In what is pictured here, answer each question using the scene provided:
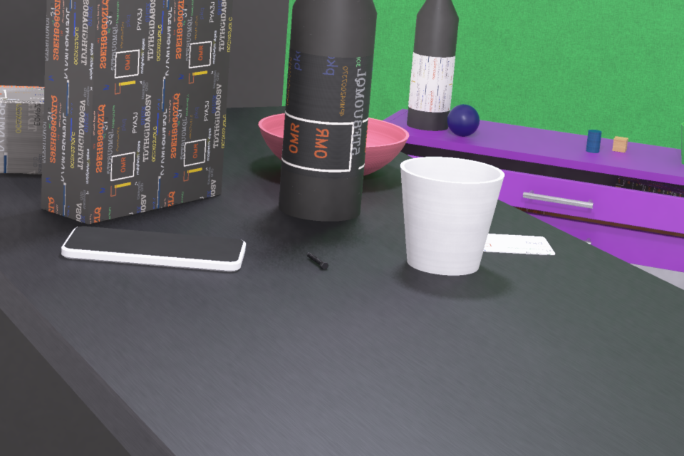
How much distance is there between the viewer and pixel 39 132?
5.059 ft

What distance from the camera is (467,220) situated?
1328 mm

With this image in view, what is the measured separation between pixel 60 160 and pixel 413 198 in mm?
314

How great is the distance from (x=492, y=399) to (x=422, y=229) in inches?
10.85

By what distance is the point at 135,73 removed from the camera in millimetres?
1407

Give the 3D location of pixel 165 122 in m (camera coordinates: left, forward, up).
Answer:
(0.157, 1.450, 0.094)

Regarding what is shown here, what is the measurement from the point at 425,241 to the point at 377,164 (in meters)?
0.281

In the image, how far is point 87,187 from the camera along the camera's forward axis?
1.396 m

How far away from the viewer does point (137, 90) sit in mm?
1413

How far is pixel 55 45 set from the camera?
4.564 feet

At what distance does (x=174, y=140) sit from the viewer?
146.5 cm

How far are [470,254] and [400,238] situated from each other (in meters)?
0.110

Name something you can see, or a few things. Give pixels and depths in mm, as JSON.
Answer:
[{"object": "card", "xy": [517, 244], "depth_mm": 1447}, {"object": "bolt", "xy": [318, 261], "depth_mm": 1342}]

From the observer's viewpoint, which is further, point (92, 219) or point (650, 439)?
point (92, 219)

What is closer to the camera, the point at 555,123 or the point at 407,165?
the point at 407,165

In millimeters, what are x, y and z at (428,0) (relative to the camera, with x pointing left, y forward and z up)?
(-178, 3354, 468)

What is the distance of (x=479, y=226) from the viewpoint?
4.390 feet

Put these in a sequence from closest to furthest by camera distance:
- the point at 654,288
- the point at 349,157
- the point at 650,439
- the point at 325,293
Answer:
the point at 650,439 → the point at 325,293 → the point at 654,288 → the point at 349,157
